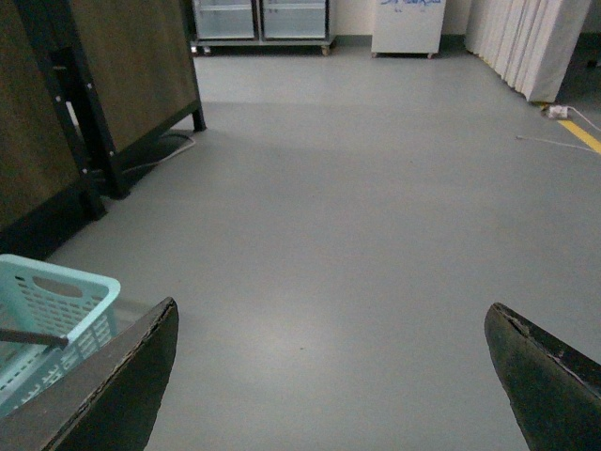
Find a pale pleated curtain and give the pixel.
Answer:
(526, 48)

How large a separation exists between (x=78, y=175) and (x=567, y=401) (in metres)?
1.218

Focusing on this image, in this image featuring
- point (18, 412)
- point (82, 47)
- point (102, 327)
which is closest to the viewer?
point (18, 412)

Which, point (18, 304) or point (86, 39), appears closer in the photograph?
point (18, 304)

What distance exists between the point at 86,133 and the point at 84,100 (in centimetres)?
10.2

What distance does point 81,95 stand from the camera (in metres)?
1.048

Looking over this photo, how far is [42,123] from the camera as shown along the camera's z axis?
93.0cm

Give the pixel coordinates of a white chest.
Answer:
(406, 26)

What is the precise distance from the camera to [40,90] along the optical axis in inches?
36.17

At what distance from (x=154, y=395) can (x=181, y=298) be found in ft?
2.634

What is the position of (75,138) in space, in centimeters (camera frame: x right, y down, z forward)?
(-62.9, -25.6, 103.5)

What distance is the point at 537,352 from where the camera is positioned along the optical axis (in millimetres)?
80

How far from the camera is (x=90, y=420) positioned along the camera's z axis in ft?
0.210

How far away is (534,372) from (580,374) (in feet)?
0.034

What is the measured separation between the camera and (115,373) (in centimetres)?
7.0

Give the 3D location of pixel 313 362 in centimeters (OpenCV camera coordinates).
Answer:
(2.3, 24.8, 70.1)

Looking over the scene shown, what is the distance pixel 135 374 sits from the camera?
0.251 feet

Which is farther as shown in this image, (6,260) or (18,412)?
(6,260)

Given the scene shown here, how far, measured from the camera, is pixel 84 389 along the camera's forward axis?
0.066 metres
